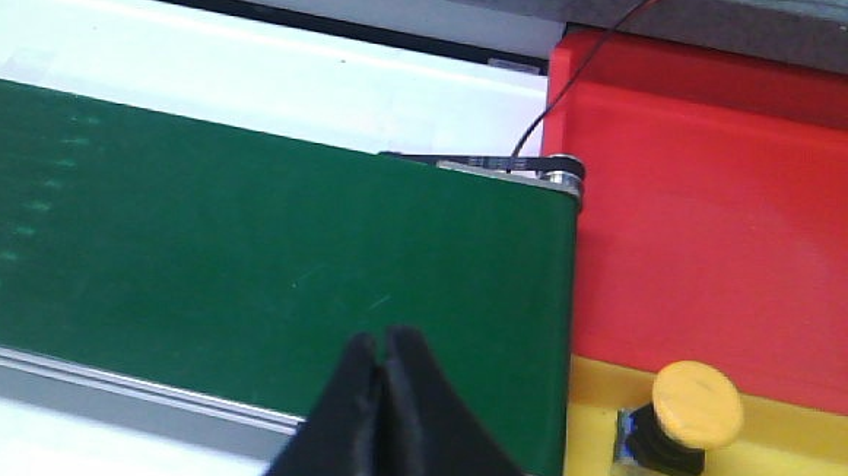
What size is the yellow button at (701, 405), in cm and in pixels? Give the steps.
Real size ≈ 3.6 cm
Edges: (654, 405), (740, 405)
Apparent size = 740 - 654 = 86 px
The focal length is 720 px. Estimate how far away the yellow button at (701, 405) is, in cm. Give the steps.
Distance from the camera = focal length · real size / apparent size = 720 · 3.6 / 86 = 30.1 cm
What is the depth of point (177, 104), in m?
0.495
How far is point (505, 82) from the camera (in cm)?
52.7
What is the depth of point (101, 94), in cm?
49.8
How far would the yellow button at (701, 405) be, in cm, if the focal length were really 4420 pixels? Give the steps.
Distance from the camera = focal length · real size / apparent size = 4420 · 3.6 / 86 = 185.0 cm
